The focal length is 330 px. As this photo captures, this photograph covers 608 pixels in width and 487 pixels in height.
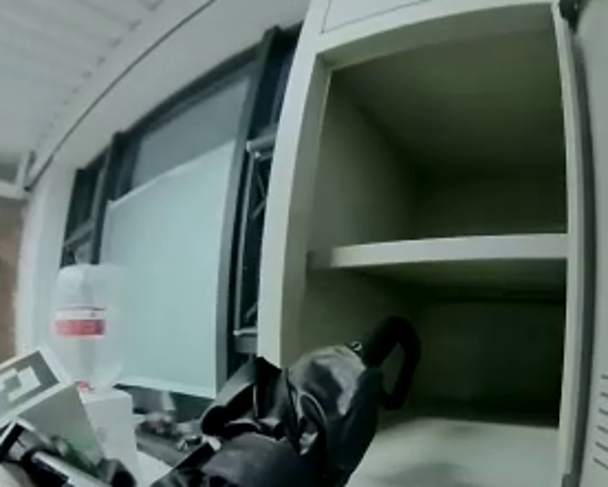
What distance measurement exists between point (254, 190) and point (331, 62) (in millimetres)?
1159

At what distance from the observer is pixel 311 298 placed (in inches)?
13.39

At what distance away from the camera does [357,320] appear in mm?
397

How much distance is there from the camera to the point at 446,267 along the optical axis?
0.998ft

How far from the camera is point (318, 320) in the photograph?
1.123ft

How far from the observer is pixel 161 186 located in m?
2.226

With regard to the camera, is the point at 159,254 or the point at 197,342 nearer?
the point at 197,342

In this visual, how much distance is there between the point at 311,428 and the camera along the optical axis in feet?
0.513

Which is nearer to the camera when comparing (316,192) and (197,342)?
(316,192)

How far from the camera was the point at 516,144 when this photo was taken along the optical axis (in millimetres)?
450

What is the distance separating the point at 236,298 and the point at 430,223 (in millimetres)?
962

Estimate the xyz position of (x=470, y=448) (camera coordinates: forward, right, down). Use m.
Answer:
(0.273, 0.162, 0.213)

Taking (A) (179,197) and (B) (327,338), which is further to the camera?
(A) (179,197)

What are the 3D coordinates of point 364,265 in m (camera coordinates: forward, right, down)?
(0.329, 0.057, 0.020)

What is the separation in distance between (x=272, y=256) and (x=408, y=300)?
279mm

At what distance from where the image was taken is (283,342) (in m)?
0.304

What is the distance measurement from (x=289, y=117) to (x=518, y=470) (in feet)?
1.348
